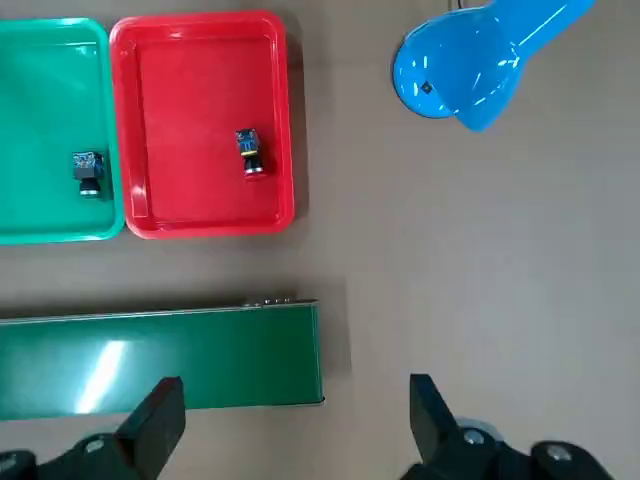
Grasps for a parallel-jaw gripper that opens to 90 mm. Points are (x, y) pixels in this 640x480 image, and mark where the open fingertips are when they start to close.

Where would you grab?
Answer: [[238, 159], [268, 152]]

